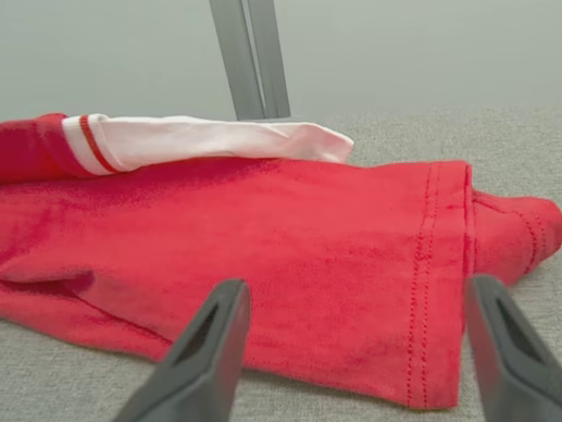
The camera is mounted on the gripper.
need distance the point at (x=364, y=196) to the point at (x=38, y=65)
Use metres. ~0.646 m
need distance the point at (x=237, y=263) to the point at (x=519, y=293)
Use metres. ~0.118 m
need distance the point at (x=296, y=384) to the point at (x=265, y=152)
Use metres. ~0.121 m
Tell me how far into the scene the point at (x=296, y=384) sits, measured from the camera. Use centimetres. ~19.6 cm
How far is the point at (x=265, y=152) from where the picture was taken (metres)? ~0.273 m
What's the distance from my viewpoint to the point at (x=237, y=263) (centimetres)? ~21.0 cm
